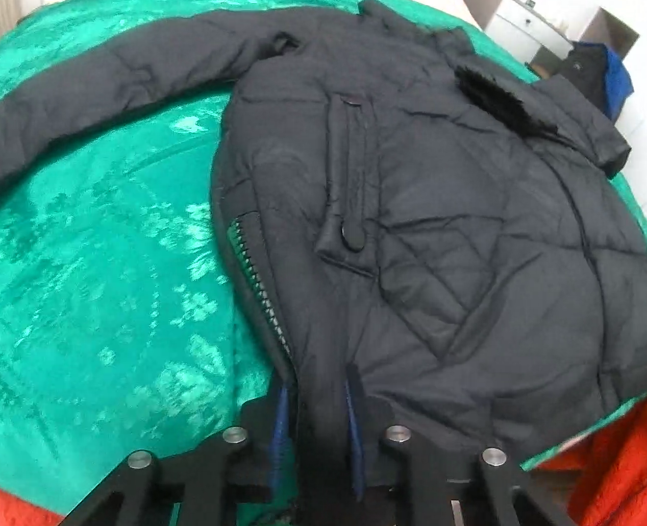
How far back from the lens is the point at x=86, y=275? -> Approximately 12.8 centimeters.
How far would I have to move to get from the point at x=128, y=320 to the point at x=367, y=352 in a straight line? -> That's roughly 11.2 centimeters.
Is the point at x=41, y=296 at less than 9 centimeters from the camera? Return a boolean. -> false
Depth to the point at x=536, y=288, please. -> Roughly 15.6 centimeters from the viewpoint.
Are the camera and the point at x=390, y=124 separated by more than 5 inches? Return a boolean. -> true
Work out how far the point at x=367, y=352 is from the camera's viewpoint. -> It's about 13.8 centimeters away.
